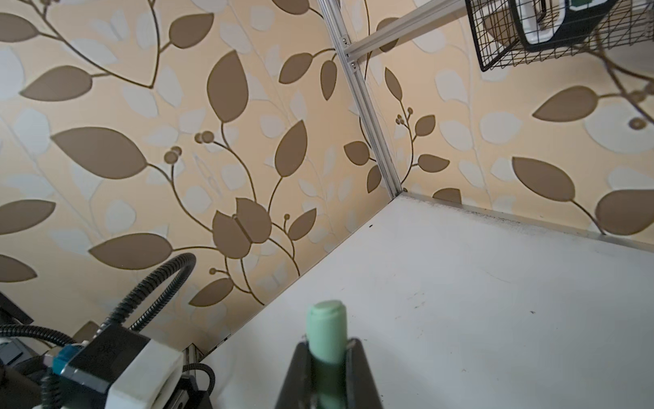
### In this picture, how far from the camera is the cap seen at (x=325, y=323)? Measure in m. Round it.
0.08

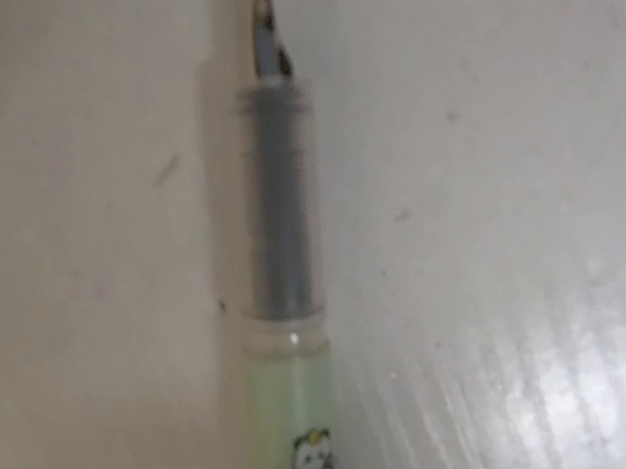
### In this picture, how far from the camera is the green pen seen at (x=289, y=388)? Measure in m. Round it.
0.08

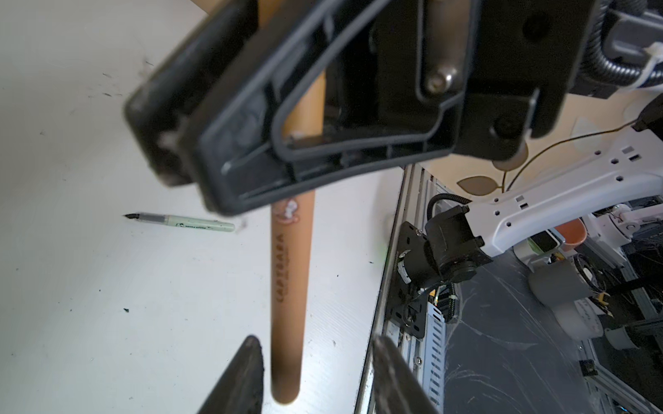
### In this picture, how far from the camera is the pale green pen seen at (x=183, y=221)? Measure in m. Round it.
0.35

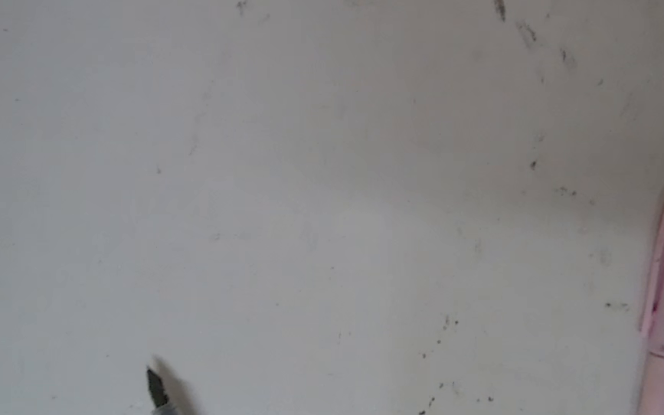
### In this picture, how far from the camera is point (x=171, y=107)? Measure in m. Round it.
0.21

